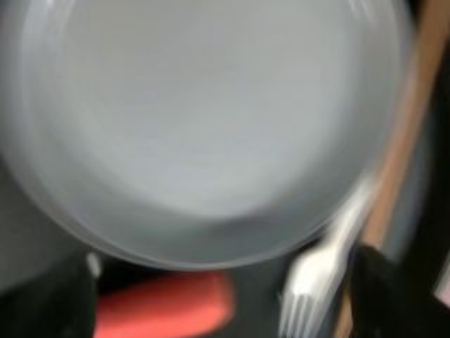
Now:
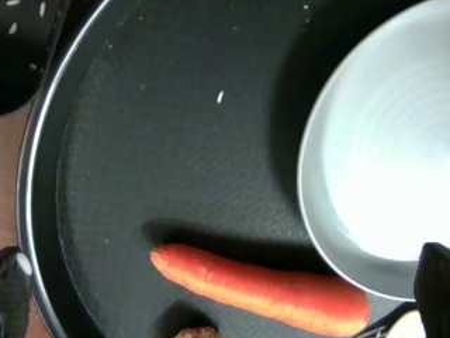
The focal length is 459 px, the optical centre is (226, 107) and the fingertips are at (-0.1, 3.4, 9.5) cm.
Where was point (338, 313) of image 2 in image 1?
[178, 313]
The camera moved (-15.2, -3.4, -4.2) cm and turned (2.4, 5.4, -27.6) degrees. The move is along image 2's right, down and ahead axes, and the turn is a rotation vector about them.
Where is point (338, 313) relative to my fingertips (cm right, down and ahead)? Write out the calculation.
In image 1: (178, 313)
Lens distortion: small
With the camera's turn undone = (178, 313) rotated by (-2.4, -5.4, 27.6) degrees = (35, 283)
Disparity in x = 35 - 338 = -303 px
Pixels from centre = 35 - 226 = -191 px
Depth = (focal length · move right - pixels from centre · move ahead) / disparity = (459 · (-15.2) - (-191) · (-4.2)) / (-303) = (-6976.8 - 802.2) / (-303) = -7779 / (-303) = 25.7 cm
Right of the camera = (x - centre x) · depth / focal length = (338 - 226) · 25.7 / 459 = 6.3 cm
Down from the camera = (y - centre y) · depth / focal length = (313 - 107) · 25.7 / 459 = 11.5 cm
From the fingertips = (right, down, depth) - fingertips = (6.3, 11.5, 25.7) - (-0.1, 3.4, 9.5) = (6.4, 8.1, 16.2) cm
Between the fingers? no
